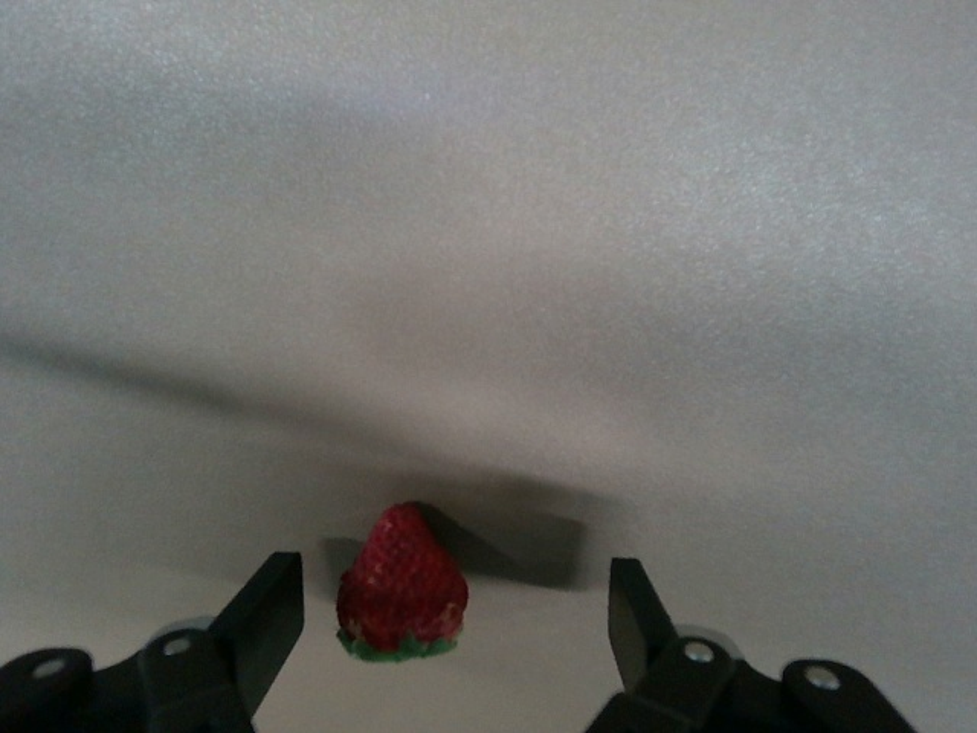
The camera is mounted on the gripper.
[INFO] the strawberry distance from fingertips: 3.1 centimeters
